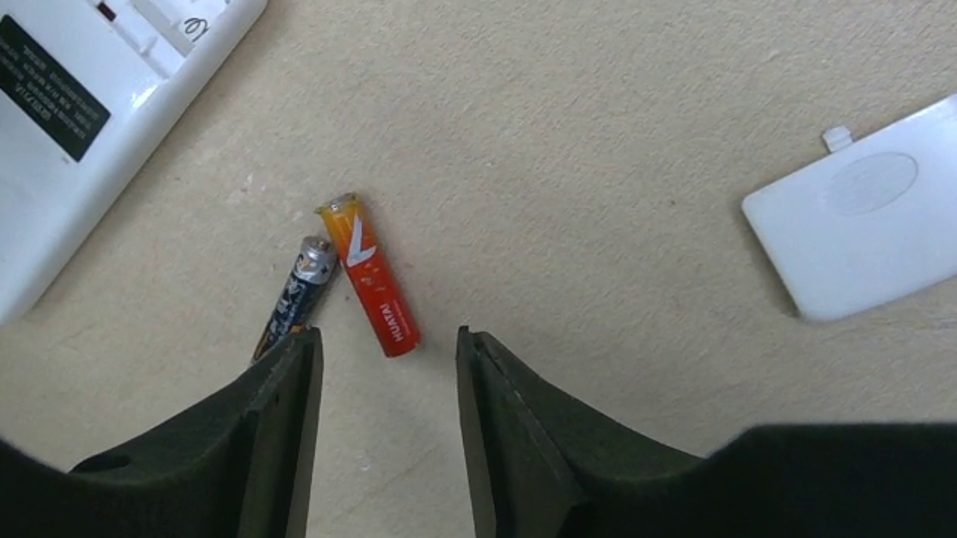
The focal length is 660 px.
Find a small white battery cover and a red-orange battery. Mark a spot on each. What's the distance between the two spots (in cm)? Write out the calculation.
Small white battery cover: pixel (898, 213), depth: about 13.9 cm
Red-orange battery: pixel (344, 216), depth: about 16.2 cm
Difference across the image: about 12.1 cm
Depth difference = 16.2 - 13.9 = 2.3 cm
Straight-line distance = sqrt(difference across the image^2 + depth difference^2) = sqrt(12.1^2 + 2.3^2) = 12.3 cm
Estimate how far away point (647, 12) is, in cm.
14.6
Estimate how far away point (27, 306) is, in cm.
18.6
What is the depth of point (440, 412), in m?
0.177
